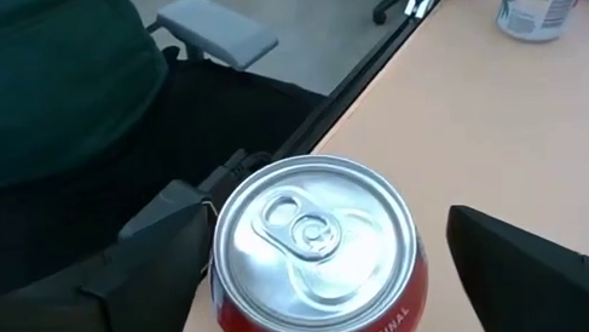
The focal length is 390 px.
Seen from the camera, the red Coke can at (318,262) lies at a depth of 0.098m.
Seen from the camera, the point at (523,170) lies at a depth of 0.260m.
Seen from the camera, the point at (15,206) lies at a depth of 0.388m.
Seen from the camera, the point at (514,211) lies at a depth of 0.240m.
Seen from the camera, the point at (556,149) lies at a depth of 0.268m.
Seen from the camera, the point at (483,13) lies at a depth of 0.384m.
